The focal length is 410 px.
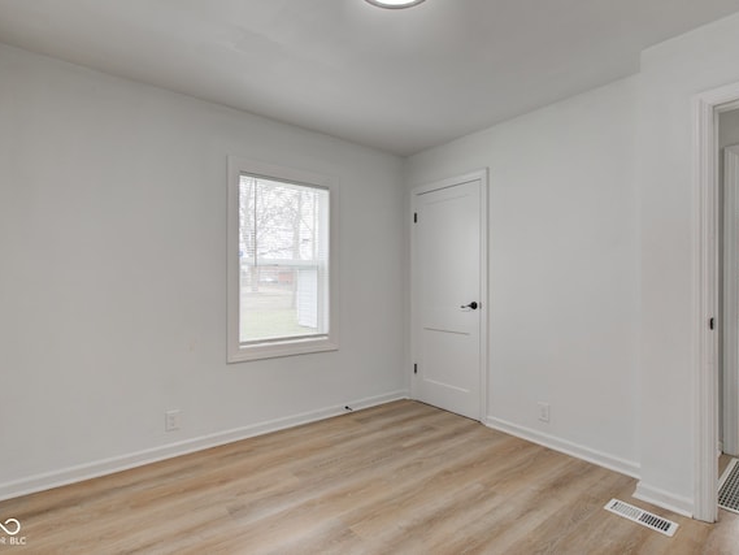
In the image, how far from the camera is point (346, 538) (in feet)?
6.51

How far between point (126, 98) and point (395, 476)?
306cm

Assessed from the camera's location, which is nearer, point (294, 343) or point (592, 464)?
point (592, 464)

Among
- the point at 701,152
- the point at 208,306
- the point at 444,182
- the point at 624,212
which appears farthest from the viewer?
the point at 444,182

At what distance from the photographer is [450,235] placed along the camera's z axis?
386 centimetres

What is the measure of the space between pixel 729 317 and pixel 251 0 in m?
3.70

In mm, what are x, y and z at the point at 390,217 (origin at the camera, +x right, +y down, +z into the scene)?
(223, -626, 4241)

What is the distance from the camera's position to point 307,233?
3690mm

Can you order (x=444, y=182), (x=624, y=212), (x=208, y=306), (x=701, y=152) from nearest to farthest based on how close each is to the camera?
(x=701, y=152)
(x=624, y=212)
(x=208, y=306)
(x=444, y=182)

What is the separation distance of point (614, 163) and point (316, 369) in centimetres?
284

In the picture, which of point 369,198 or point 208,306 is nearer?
point 208,306

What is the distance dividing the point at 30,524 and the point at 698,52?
425cm

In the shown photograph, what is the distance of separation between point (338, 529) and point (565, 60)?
9.66ft

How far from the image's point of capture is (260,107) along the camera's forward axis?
316 centimetres

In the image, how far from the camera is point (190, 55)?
2.45 metres

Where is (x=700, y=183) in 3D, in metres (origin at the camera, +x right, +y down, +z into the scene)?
(1.74, -0.49, 2.08)

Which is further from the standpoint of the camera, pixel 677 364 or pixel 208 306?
pixel 208 306

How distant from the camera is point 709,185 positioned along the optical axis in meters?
2.07

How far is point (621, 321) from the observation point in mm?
2638

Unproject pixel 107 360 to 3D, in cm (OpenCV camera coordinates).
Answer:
(-170, 54, 269)

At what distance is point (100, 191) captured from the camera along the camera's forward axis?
8.79 feet

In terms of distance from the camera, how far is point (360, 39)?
2249mm

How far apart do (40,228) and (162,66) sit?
1.23 meters
